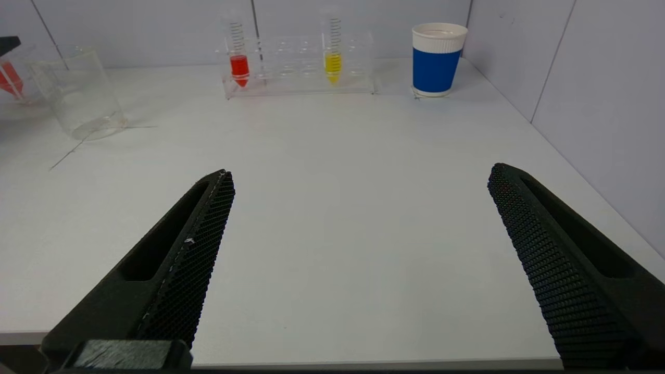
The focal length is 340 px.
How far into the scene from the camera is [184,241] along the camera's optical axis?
0.301 ft

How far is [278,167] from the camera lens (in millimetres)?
383

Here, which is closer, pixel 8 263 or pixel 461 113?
pixel 8 263

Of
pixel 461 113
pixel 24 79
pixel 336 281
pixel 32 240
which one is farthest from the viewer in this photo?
pixel 24 79

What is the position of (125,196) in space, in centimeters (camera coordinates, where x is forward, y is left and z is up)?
(35.2, 21.5, -1.0)

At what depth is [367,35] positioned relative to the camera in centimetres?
64.3

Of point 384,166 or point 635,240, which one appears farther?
point 384,166

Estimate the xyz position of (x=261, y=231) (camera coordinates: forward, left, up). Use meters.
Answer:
(0.305, 0.064, -0.040)

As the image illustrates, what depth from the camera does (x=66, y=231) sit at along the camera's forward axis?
1.028ft

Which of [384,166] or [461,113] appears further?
[461,113]

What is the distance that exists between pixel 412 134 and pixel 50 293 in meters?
0.392

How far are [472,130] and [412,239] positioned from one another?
0.217 m

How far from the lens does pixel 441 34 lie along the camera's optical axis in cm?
51.1

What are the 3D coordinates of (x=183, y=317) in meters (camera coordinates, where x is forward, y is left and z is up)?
(0.086, 0.038, -0.033)

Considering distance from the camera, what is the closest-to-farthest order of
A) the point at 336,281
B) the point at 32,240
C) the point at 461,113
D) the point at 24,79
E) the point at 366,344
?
1. the point at 366,344
2. the point at 336,281
3. the point at 32,240
4. the point at 461,113
5. the point at 24,79

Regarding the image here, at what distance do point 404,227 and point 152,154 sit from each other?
315 millimetres

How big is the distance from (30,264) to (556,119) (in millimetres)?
547

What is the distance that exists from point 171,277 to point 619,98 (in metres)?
0.387

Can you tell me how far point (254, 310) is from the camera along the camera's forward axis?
241 millimetres

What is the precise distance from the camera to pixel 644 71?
279 millimetres

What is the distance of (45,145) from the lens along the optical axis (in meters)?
0.444

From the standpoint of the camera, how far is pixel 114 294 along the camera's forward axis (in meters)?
0.075

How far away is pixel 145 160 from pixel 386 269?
31.7 cm
